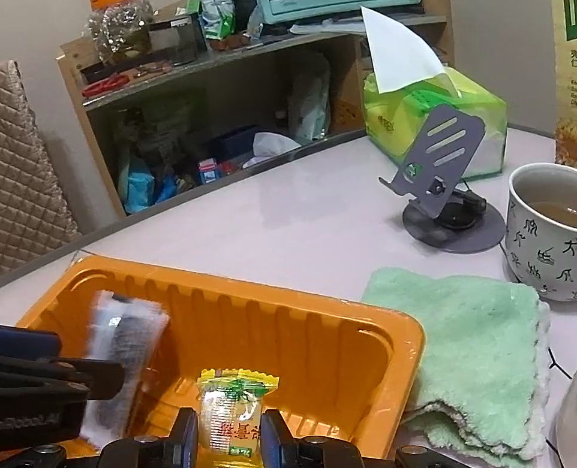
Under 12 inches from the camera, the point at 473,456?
yes

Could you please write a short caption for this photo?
A gripper holds a small, shiny packet over an orange bin on a cluttered table.

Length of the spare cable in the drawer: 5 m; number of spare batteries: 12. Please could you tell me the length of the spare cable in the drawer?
The spare cable in the drawer is 5 m long.

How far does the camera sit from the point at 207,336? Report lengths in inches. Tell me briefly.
Maybe 9.3 inches.

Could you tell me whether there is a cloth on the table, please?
Yes, there is.

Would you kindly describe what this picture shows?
A robotic or hand-held gripper is reaching into an orange container on a white table, with a green cloth, a patterned cup, a grey stand and a shelf of assorted items nearby.

